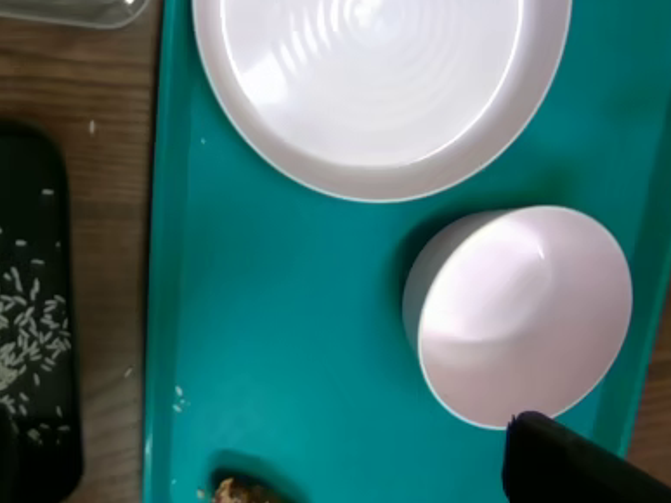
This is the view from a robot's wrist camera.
The actual distance between point (x=347, y=356) and point (x=545, y=117) is close to seventeen centimetres.
The camera's distance to point (x=233, y=344) comes out to thirty centimetres.
The distance from the camera to point (x=347, y=356) is thirty-three centimetres.
The distance between the lens and point (x=545, y=117) is thirty-three centimetres.
In this image, the depth of point (x=4, y=127) is roughly twenty-four centimetres.
Relative to the camera, point (x=201, y=188) sits at a depth of twenty-eight centimetres.
distance from point (x=410, y=288) to point (x=4, y=127) is roughly twenty-two centimetres
The estimated distance from point (x=233, y=344) to point (x=201, y=188) is nine centimetres.
